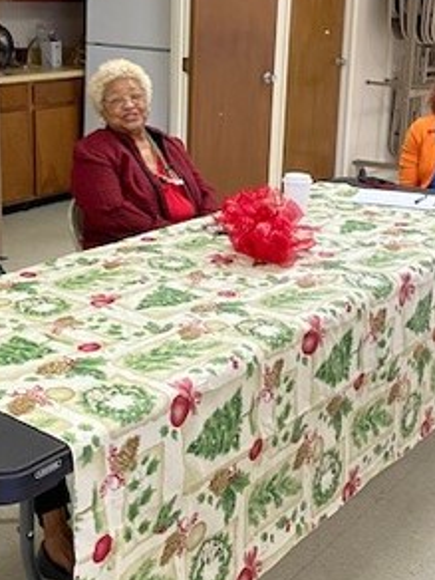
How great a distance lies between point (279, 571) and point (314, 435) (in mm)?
511

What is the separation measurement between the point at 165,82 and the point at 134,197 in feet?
7.44

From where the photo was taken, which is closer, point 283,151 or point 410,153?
point 410,153

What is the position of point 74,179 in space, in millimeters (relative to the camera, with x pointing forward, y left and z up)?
(2821, 483, 372)

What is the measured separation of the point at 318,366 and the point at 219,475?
36 cm

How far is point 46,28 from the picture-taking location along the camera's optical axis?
6.02m

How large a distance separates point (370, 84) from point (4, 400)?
5.68 m

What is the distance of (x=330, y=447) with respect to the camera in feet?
6.69

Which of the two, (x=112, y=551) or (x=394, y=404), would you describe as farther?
(x=394, y=404)

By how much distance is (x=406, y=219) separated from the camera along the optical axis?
267cm

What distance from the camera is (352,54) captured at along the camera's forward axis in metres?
6.28

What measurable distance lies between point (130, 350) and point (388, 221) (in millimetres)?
1256

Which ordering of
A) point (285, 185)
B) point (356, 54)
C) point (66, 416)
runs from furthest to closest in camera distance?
point (356, 54) > point (285, 185) > point (66, 416)

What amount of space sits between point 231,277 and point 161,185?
924mm

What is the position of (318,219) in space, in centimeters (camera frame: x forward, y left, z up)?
(264, -31, 22)

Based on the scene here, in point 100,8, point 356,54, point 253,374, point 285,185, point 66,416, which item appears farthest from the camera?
point 356,54

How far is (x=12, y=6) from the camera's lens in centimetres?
578

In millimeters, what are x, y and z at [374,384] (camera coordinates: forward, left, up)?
(2155, -381, -225)

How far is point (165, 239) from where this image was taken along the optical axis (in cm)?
238

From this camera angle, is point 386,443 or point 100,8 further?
point 100,8

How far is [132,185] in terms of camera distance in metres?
2.81

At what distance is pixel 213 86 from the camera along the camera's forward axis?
489cm

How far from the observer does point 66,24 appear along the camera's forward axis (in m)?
6.22
